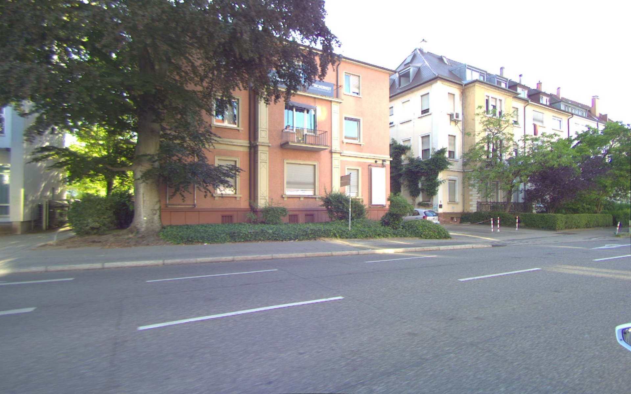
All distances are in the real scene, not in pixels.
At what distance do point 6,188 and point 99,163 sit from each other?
7.19 m

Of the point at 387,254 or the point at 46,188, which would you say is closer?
the point at 387,254

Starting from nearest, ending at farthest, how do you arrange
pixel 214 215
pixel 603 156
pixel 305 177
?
pixel 214 215
pixel 305 177
pixel 603 156

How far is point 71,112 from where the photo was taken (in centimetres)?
944

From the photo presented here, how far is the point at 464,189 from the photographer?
2858 cm

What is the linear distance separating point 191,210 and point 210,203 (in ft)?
3.41

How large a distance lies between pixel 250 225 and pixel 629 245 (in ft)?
49.2

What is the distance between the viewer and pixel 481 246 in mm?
12642

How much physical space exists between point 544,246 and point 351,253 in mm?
7590

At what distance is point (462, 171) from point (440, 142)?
3.68 meters

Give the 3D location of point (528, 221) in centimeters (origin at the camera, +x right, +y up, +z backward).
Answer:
(1527, -156, -2343)

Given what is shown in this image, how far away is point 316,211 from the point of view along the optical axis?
20346 millimetres

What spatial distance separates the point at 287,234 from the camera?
567 inches

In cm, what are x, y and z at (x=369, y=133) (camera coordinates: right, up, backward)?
(378, 463, -2352)

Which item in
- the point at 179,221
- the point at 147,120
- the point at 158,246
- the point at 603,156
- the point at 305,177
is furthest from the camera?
the point at 603,156

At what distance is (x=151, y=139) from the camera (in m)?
13.0

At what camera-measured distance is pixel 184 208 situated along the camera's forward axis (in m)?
17.0

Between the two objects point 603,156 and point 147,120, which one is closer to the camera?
point 147,120

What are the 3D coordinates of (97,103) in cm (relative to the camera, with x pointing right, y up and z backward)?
(-745, 312, -1094)

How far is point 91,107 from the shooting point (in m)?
9.86

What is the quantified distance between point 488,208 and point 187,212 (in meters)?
22.5

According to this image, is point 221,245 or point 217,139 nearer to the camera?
point 221,245

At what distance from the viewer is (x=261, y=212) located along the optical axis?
16678 mm
